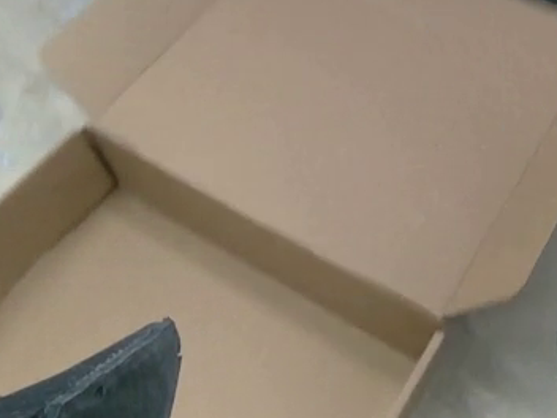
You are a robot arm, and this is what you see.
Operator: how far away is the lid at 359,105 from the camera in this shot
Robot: About 43.5 centimeters from the camera.
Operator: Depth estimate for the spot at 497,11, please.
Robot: 45.9 centimeters or so.
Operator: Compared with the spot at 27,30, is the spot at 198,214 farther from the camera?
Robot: nope
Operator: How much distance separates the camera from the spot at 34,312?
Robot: It's 45.6 centimeters away.
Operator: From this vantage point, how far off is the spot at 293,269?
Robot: Close to 42.1 centimeters.
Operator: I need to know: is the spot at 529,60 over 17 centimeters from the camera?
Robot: yep
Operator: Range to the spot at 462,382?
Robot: Around 40.1 centimeters.
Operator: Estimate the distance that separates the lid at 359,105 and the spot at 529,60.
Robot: Roughly 11.6 centimeters.
